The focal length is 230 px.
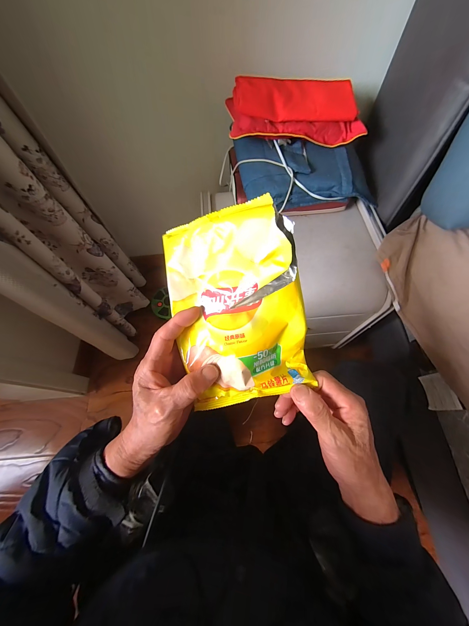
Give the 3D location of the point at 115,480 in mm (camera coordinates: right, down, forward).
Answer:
(-125, 176, 240)

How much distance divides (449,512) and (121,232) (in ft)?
3.91

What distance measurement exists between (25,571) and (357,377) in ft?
1.63

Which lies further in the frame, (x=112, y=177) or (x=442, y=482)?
(x=112, y=177)

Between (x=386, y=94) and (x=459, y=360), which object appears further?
(x=386, y=94)

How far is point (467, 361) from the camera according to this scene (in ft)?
1.45

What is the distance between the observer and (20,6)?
37.6cm

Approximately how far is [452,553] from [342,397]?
2.137 feet

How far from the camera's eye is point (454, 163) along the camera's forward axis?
0.41 meters

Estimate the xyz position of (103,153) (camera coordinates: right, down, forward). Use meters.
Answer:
(-0.340, -0.416, 0.595)

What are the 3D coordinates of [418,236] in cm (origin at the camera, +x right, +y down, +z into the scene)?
(41.1, -17.0, 51.0)

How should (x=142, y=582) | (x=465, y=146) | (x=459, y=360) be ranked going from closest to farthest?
(x=142, y=582)
(x=465, y=146)
(x=459, y=360)

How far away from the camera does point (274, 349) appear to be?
24.3 cm

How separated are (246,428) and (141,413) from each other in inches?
25.99

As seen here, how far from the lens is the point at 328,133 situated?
0.49 m

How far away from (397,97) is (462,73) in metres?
0.15

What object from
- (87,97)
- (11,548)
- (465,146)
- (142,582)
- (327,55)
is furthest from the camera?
(327,55)

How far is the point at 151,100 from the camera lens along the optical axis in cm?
56.7

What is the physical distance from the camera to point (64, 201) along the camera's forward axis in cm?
59.7

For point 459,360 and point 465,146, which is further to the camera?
point 459,360

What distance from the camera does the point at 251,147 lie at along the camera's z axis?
506 millimetres

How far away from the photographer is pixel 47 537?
0.756ft

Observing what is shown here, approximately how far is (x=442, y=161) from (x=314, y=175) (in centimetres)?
23.3
